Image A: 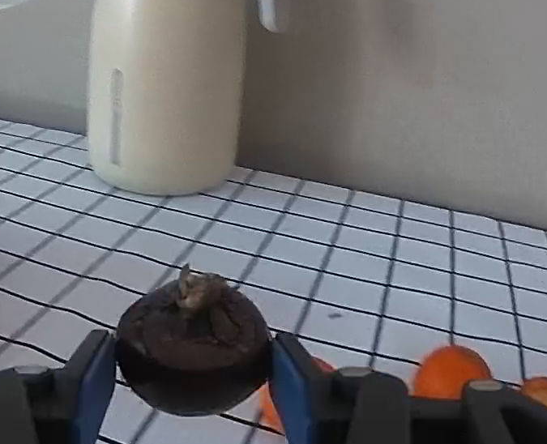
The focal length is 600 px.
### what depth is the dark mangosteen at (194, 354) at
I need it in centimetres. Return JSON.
{"estimate_cm": 13.5}

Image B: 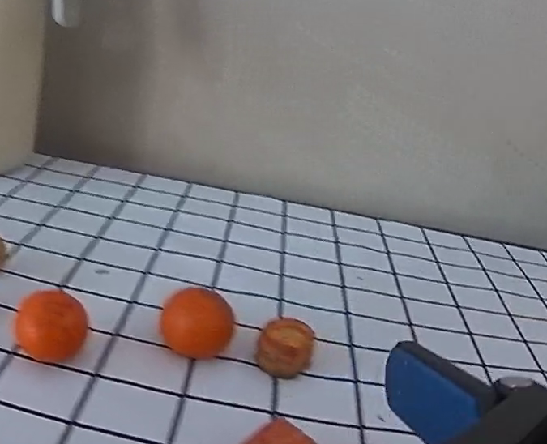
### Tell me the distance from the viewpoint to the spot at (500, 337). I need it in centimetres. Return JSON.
{"estimate_cm": 43.7}

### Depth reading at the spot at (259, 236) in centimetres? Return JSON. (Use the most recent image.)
{"estimate_cm": 52.4}

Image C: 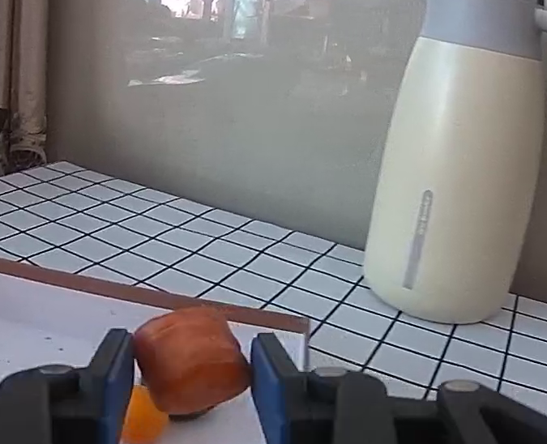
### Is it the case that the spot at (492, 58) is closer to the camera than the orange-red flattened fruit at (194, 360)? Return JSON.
{"estimate": false}

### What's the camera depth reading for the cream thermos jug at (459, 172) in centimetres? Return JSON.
{"estimate_cm": 45.0}

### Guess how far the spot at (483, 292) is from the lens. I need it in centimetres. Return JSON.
{"estimate_cm": 47.9}

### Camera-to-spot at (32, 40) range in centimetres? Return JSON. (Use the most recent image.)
{"estimate_cm": 74.6}

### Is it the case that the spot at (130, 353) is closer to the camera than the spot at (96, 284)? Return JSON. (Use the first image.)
{"estimate": true}

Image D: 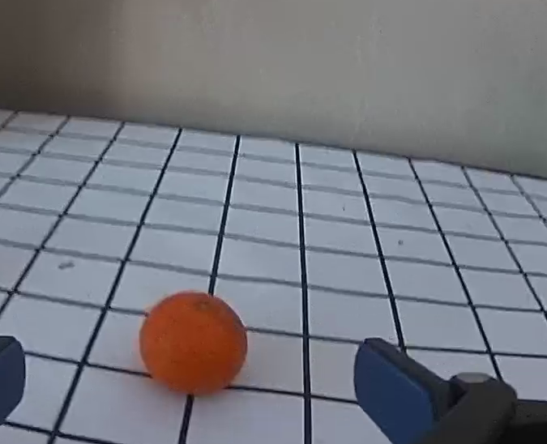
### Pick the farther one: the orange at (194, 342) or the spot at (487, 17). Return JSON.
{"estimate": "spot at (487, 17)"}

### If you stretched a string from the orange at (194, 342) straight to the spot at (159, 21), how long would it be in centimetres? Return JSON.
{"estimate_cm": 34.6}

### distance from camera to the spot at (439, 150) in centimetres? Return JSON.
{"estimate_cm": 53.8}

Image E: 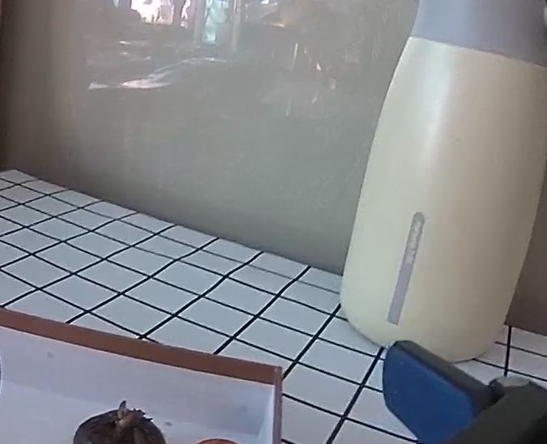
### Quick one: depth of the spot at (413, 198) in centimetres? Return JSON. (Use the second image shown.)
{"estimate_cm": 64.7}

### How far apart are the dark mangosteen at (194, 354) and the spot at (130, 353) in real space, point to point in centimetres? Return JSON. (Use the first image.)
{"estimate_cm": 1.5}

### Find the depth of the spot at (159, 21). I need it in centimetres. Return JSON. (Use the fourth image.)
{"estimate_cm": 49.0}

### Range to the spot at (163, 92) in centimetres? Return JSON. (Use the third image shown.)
{"estimate_cm": 72.8}

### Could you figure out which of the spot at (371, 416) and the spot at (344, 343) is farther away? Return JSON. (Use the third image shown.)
{"estimate": "spot at (344, 343)"}

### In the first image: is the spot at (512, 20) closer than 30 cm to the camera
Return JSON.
{"estimate": false}

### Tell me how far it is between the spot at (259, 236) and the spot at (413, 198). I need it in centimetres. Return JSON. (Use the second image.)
{"estimate_cm": 20.9}

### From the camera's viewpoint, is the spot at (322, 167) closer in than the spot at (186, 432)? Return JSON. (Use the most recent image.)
{"estimate": false}

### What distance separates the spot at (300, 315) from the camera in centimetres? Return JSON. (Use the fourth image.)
{"estimate_cm": 30.2}

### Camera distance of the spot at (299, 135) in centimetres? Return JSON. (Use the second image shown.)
{"estimate_cm": 62.8}

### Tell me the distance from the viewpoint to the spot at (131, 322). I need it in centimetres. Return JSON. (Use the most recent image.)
{"estimate_cm": 41.7}

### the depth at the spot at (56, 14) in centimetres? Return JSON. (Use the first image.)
{"estimate_cm": 63.0}

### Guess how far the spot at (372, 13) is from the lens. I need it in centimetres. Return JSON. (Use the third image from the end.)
{"estimate_cm": 59.3}

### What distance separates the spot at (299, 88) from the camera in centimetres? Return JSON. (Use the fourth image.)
{"estimate_cm": 51.6}

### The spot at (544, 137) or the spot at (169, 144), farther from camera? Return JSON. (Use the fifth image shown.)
{"estimate": "spot at (169, 144)"}

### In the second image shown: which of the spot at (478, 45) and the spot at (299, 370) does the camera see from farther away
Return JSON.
{"estimate": "spot at (478, 45)"}

